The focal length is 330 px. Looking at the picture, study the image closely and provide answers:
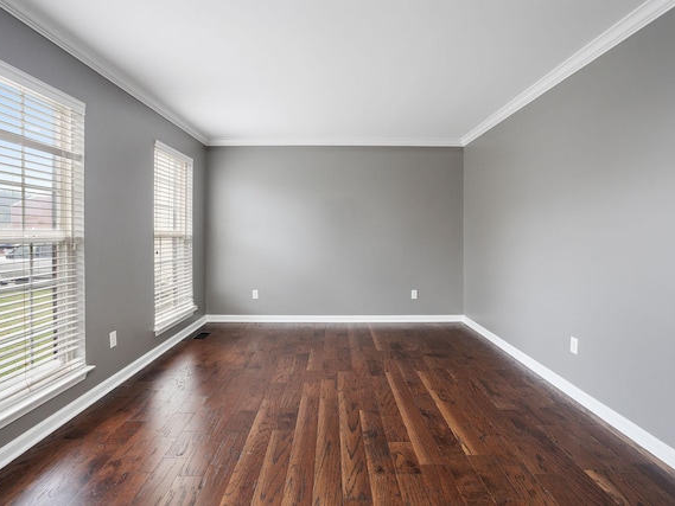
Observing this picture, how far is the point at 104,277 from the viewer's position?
2465 millimetres

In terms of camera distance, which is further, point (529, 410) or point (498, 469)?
point (529, 410)

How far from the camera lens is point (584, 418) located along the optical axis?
7.19 feet

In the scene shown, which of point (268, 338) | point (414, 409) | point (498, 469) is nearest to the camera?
point (498, 469)

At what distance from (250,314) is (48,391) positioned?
8.41ft

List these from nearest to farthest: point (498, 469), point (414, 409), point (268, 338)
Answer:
point (498, 469), point (414, 409), point (268, 338)

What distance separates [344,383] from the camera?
2675 mm

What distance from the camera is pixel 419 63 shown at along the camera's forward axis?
2457 millimetres

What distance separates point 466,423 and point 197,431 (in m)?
1.70

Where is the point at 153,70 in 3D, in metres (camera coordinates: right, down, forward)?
(-1.44, -1.43, 2.55)

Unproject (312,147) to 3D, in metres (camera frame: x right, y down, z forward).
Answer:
(-0.33, -1.41, 4.35)

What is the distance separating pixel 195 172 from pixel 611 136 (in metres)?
4.03

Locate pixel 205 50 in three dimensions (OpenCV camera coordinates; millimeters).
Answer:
(-918, -1412, 2268)

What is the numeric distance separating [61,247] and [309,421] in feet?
6.54

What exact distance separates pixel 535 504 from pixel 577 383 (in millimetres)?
1308

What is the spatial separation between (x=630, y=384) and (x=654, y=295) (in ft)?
1.92

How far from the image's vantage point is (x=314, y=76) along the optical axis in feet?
8.62

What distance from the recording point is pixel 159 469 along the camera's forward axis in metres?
1.68

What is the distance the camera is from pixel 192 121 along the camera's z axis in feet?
12.1

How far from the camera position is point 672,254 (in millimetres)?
1766

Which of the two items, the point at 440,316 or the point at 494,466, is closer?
the point at 494,466

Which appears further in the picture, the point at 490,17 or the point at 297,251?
the point at 297,251

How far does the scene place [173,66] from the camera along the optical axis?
2.49 meters
